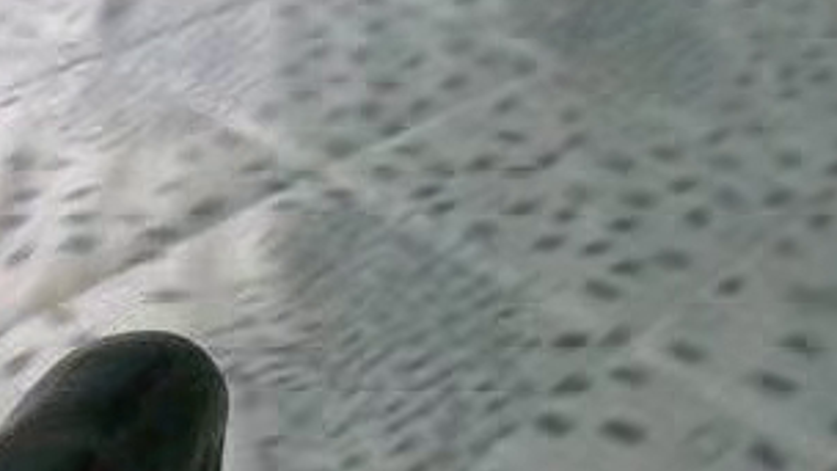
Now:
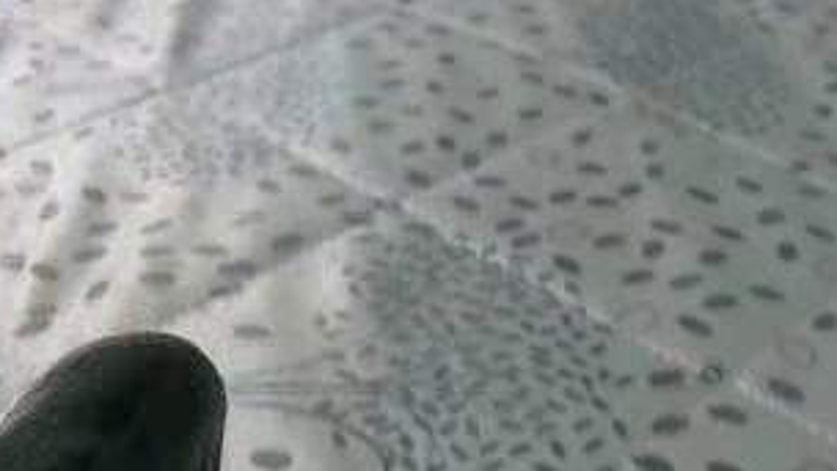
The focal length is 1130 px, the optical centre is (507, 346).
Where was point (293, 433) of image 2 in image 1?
hidden
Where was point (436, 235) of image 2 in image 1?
[355, 202]
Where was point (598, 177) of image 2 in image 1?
[517, 146]
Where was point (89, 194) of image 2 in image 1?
[13, 161]
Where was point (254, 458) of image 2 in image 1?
hidden
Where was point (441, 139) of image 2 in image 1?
[366, 107]
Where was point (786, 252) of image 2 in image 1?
[696, 219]
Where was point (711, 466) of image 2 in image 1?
[609, 426]
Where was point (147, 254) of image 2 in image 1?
[69, 221]
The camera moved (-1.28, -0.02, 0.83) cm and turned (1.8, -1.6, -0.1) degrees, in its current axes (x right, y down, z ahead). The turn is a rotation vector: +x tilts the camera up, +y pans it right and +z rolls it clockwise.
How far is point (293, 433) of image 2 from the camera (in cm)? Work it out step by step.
In image 1: hidden, so can't triangulate
Depth ~ 22.6 cm
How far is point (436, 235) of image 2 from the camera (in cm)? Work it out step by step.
In image 1: (355, 202)
Lens distortion: small
With the camera's turn undone = (355, 202) rotated by (-1.8, 1.6, 0.1) degrees = (388, 238)
Parallax in x = 388 - 436 = -48 px
Pixels from centre = 388 - 507 = -119 px
Depth = (focal length * move right - pixels from centre * move ahead) / parallax = (1130 * (-1.28) - (-119) * 0.83) / (-48) = (-1446.4 - (-98.77)) / (-48) = -1347.63 / (-48) = 28.1 cm
